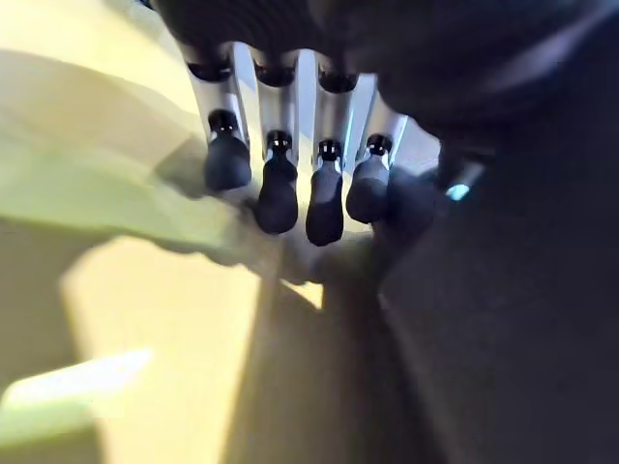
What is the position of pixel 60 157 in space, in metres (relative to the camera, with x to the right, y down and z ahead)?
(-0.065, -0.024, 0.078)

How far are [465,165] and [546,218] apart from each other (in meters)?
0.026

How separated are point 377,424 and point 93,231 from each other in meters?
0.077

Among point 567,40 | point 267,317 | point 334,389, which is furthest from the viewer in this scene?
point 267,317

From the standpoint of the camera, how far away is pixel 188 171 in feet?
0.258

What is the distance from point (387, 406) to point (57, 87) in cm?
12.9

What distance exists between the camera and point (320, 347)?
105mm

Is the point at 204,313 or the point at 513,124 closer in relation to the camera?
the point at 513,124

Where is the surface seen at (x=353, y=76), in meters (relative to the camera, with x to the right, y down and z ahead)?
(0.009, -0.043, 0.076)

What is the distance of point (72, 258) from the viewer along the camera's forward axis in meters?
0.064

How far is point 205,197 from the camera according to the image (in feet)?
0.263

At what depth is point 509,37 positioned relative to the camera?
0.038 meters

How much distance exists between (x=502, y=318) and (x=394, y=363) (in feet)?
0.092

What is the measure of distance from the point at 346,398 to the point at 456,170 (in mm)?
55

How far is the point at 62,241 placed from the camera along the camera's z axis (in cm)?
6.6

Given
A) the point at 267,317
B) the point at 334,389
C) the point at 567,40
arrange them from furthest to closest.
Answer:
the point at 267,317, the point at 334,389, the point at 567,40

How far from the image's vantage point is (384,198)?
3.56 inches

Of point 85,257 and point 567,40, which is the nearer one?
point 567,40

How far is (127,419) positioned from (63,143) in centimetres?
7.2

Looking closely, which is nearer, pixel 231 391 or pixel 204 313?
pixel 231 391

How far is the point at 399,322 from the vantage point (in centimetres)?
7.1

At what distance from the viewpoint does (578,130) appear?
0.138ft

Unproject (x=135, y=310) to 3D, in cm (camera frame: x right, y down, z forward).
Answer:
(-4.1, 1.4, 6.9)
